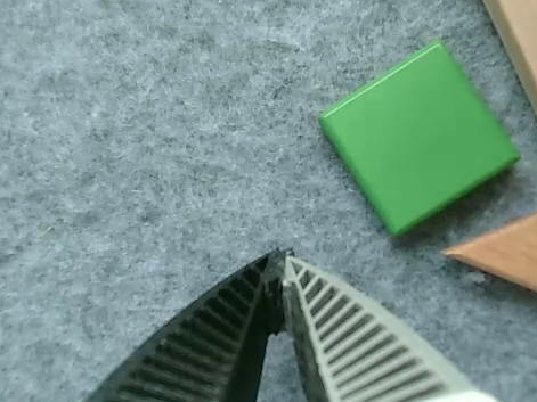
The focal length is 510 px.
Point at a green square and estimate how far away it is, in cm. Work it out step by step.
Location: (417, 139)
Edge pixels: (356, 178), (479, 98)
Span in the image = √((479 - 356)² + (178 - 98)²) = 147 px
Real span ≈ 3.5 cm
Depth = focal length · real span / span in the image = 510 · 3.5 / 147 = 12.1 cm
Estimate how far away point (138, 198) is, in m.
0.14
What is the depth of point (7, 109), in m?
0.14
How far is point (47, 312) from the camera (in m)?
0.14
